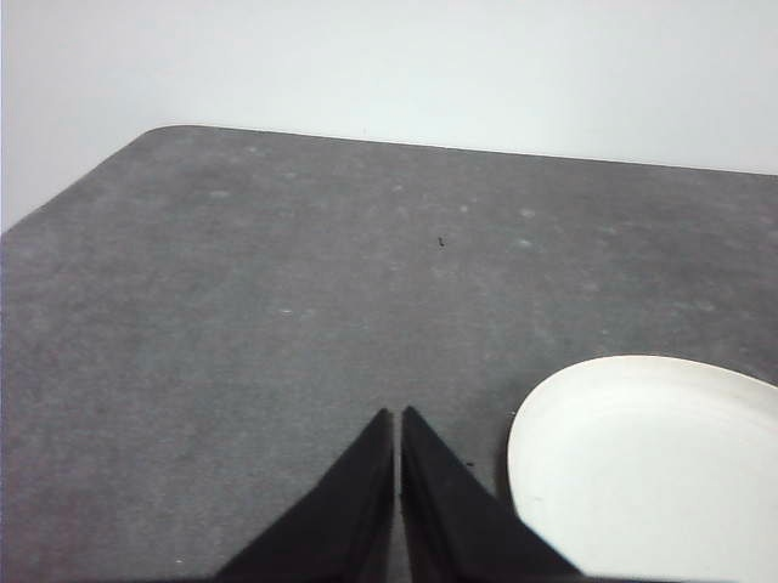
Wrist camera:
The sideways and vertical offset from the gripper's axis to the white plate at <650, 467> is thirteen centimetres right and eleven centimetres down.
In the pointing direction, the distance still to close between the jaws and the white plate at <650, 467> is thirteen centimetres.
